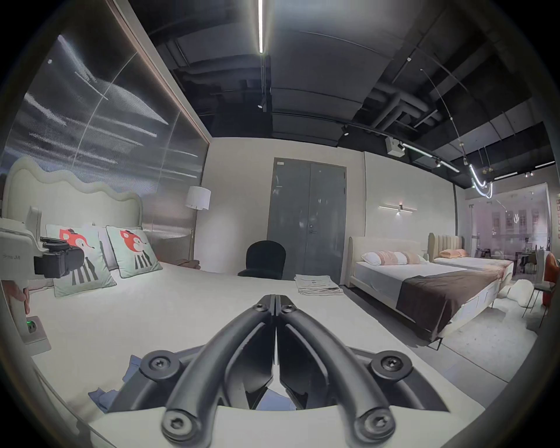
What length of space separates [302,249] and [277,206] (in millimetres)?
893

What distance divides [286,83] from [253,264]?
231.8 cm

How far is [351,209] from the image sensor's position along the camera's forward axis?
2.985 m

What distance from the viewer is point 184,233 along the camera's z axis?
244.5 centimetres

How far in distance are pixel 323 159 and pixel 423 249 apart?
10.360 ft

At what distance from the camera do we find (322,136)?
9.216 feet

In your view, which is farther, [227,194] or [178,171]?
[227,194]

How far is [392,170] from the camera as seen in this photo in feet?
10.006

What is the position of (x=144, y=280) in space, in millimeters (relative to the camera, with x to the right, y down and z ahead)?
(-866, 356, 792)

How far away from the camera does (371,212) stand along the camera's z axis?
9.724 feet

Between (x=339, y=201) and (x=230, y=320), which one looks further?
(x=339, y=201)

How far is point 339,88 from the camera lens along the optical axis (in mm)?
1549

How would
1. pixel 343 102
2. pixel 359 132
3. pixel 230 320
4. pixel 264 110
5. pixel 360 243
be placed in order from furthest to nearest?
pixel 359 132 > pixel 360 243 > pixel 264 110 > pixel 343 102 > pixel 230 320

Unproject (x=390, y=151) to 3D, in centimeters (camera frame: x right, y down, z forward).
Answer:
(251.1, -166.5, 298.7)

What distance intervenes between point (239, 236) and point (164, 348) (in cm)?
253.9

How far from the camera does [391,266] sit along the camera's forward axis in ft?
7.323

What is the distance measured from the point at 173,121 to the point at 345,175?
3.089 metres

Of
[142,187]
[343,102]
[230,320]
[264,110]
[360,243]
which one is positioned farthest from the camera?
[360,243]

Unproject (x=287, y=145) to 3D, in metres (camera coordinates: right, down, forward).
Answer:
(0.149, -1.555, 2.999)

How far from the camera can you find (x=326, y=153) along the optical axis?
302.9cm

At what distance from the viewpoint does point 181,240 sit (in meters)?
2.347

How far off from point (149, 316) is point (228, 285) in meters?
0.618
